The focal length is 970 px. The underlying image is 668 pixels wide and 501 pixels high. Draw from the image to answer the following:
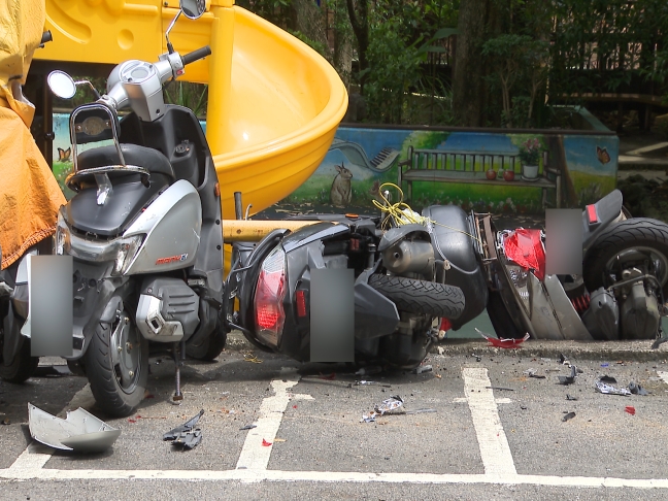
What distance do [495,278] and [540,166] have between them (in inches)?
241

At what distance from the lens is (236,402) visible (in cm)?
496

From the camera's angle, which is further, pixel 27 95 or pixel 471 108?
pixel 471 108

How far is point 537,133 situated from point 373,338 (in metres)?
6.98

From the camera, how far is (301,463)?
414 centimetres

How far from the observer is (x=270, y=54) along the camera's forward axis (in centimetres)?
946

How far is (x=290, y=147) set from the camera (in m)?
7.78

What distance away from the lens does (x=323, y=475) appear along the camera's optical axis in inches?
157

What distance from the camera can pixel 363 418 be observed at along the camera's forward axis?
4.70 metres

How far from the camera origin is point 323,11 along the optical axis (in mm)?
15356

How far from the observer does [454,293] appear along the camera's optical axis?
510cm

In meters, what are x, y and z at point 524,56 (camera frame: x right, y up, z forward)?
(2.53, 2.59, 12.95)

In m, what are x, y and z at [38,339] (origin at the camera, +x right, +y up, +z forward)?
(-1.35, -0.41, 4.49)

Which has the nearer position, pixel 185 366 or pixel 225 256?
pixel 185 366

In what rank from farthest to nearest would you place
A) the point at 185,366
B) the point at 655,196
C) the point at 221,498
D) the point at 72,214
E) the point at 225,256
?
the point at 655,196, the point at 225,256, the point at 185,366, the point at 72,214, the point at 221,498

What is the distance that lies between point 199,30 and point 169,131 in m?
3.22

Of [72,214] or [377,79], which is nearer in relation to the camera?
[72,214]

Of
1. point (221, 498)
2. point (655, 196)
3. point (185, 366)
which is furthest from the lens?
point (655, 196)

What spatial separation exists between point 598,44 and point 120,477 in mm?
9823

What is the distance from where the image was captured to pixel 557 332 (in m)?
5.96

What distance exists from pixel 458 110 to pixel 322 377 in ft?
30.8

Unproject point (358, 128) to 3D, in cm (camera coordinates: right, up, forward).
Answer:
(29, 148, 1183)

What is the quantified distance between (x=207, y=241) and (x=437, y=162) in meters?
6.76
